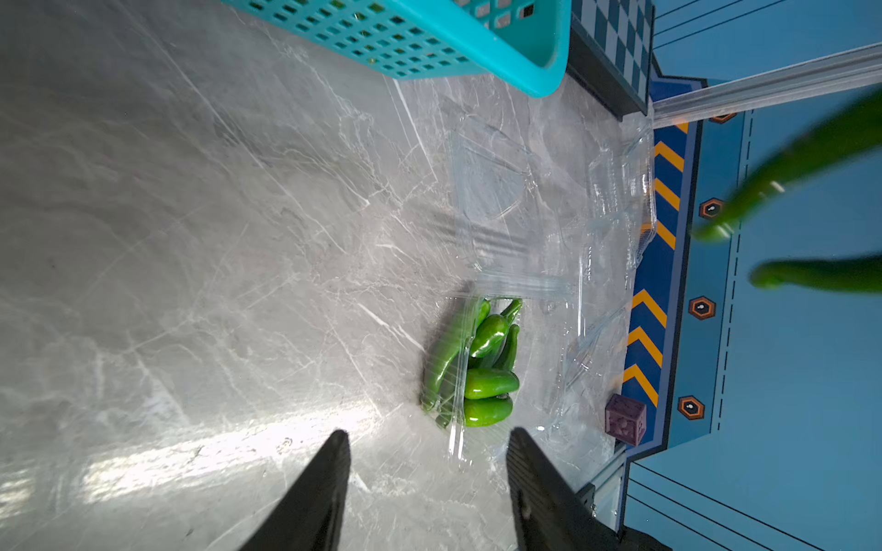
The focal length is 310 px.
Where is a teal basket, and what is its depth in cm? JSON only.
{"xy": [411, 39], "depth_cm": 15.3}
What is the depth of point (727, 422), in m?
0.605
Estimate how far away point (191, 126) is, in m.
0.147
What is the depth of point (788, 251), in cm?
58.2
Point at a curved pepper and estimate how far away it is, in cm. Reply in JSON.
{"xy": [491, 331], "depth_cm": 26.9}
